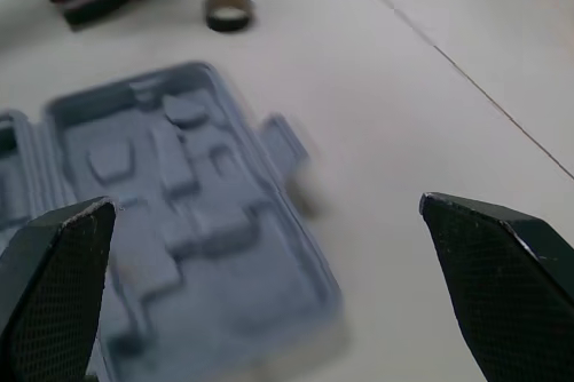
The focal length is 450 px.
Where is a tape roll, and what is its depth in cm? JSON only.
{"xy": [227, 8], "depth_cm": 38.2}
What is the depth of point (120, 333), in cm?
21.0
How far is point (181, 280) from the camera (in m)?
0.233
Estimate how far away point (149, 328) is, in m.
0.216
